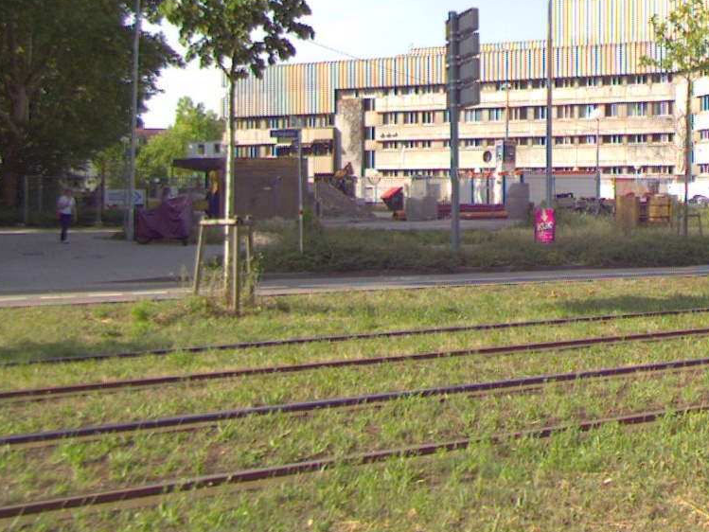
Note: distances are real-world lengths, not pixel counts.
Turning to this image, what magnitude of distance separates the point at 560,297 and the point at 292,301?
3406 mm

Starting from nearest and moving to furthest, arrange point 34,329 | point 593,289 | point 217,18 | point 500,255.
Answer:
point 34,329
point 217,18
point 593,289
point 500,255

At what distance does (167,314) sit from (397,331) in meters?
3.15

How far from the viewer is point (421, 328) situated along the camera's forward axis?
10.1 meters

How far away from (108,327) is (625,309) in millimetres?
5889

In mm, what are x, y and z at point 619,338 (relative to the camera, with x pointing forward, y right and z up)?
(9056, 2629, -706)

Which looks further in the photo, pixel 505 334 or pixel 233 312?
pixel 233 312

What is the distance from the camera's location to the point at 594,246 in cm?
2242

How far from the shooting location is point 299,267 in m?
19.9

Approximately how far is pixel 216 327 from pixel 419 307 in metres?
2.39

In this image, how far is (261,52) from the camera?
38.7 ft

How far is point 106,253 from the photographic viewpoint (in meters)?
23.6

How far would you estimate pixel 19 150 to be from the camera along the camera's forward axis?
45.0 metres

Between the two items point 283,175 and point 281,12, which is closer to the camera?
point 281,12

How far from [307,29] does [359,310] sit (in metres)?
3.47

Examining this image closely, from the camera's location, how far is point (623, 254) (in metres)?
22.6

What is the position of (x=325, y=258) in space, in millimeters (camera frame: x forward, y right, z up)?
(20227, -549, 163)

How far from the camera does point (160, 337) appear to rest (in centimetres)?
1007

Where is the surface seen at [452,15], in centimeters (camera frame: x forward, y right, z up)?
(2210, 236, 580)

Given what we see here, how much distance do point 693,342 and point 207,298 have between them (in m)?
5.94

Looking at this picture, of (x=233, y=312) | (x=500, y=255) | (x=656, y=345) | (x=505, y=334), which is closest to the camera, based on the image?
(x=656, y=345)

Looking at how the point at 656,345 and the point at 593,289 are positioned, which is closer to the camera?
the point at 656,345

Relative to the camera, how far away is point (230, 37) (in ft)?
39.0
